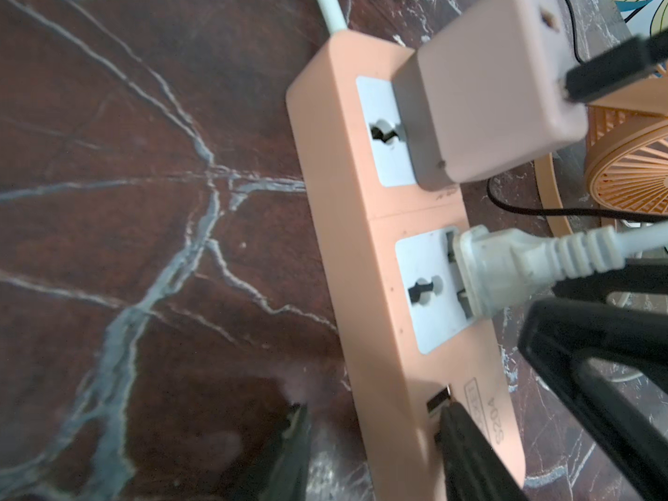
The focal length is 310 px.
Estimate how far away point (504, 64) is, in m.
0.077
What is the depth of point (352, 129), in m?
0.094
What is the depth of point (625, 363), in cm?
6.8
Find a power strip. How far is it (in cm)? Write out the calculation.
Pixel: (422, 356)
Endpoints: (348, 30), (437, 422)
Span in pixels = √((437 − 348)² + (422 − 30)²) = 402 px
Physical span ≈ 11.5 cm
Distance = focal length × physical span / span in pixels = 310 × 11.5 / 402 = 8.9 cm
